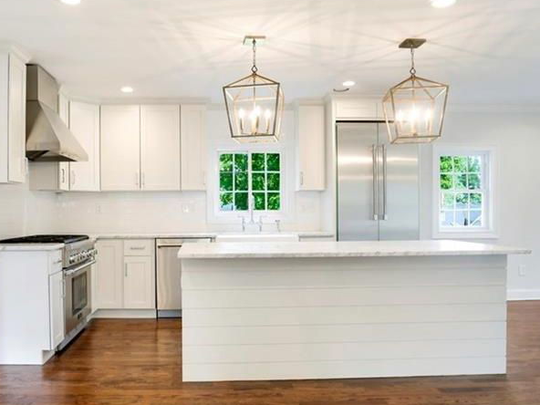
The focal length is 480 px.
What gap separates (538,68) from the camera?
483 cm

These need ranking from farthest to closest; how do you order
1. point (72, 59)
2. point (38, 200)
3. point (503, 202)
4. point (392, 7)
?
point (503, 202)
point (38, 200)
point (72, 59)
point (392, 7)

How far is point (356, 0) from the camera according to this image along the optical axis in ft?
10.2

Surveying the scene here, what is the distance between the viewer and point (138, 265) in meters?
5.14

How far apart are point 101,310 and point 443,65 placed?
4.28 metres

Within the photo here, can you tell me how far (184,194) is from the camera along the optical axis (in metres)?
5.82

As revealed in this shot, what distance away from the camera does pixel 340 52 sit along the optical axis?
13.4 ft

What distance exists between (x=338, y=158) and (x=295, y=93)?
0.86 metres

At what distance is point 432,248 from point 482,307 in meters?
0.59

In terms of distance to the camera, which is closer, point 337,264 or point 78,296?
point 337,264

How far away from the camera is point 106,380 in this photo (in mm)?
3190

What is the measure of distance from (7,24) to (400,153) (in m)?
4.12

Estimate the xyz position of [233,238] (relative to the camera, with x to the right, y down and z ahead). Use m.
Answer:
(-0.42, 0.40, 5.28)

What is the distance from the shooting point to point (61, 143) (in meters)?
3.94

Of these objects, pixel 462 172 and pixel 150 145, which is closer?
pixel 150 145

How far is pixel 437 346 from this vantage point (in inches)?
139

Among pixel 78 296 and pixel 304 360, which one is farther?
pixel 78 296

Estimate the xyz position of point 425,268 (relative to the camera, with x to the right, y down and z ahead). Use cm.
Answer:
(108, 47, 351)

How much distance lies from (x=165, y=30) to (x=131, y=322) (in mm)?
3097

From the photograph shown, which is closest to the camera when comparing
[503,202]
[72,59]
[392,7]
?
[392,7]

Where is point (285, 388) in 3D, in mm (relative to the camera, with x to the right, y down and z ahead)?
(99, 1236, 3171)

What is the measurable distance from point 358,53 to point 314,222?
2.45 m

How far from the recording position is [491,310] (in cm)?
359
